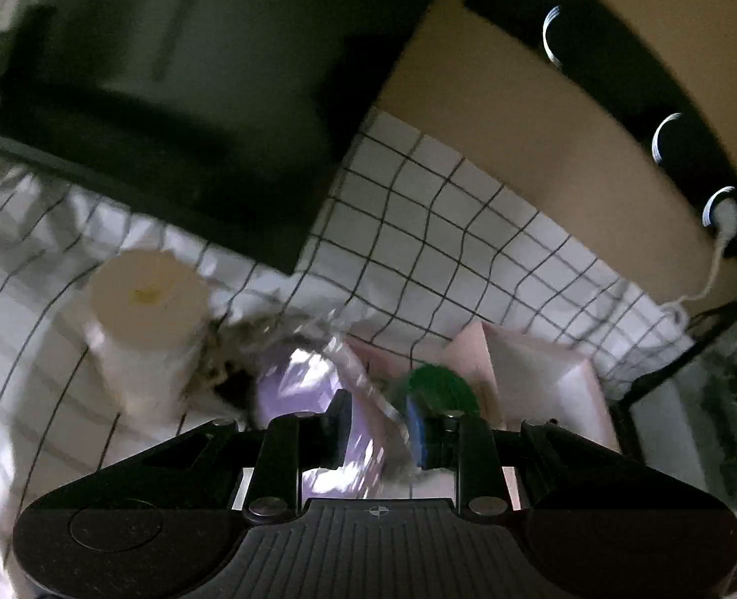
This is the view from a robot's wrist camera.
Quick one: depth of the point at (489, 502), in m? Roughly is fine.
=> Roughly 0.06 m
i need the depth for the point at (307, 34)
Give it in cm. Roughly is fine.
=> Roughly 16 cm
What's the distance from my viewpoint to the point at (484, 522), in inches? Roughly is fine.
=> Roughly 2 in
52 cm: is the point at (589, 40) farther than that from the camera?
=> No
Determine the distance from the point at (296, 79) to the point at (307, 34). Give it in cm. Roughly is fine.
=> Roughly 3 cm
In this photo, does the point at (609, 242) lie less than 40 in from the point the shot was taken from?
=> Yes
